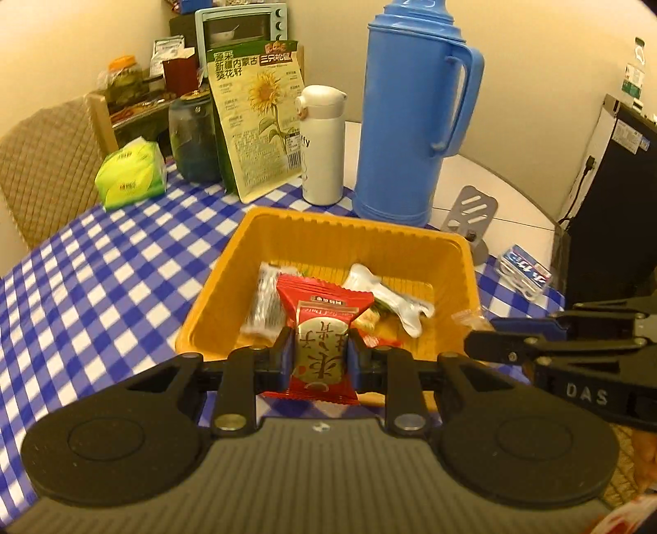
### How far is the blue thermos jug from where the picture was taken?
33.8 cm

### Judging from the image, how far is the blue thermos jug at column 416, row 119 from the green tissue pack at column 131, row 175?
48.8 cm

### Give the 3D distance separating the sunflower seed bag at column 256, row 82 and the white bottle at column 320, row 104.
15.7 cm

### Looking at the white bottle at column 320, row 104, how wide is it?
6.4 cm

